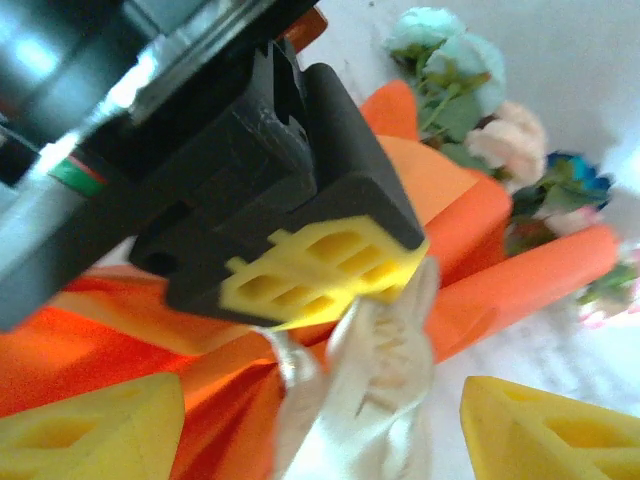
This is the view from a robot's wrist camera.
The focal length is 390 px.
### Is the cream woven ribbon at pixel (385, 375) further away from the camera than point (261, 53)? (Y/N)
Y

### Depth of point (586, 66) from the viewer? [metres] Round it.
approx. 0.37m

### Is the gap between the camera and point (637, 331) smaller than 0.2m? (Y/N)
N

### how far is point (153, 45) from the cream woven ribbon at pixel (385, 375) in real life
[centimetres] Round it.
approx. 8cm

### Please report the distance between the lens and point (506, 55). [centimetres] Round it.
approx. 42cm

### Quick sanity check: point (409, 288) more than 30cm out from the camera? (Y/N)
N

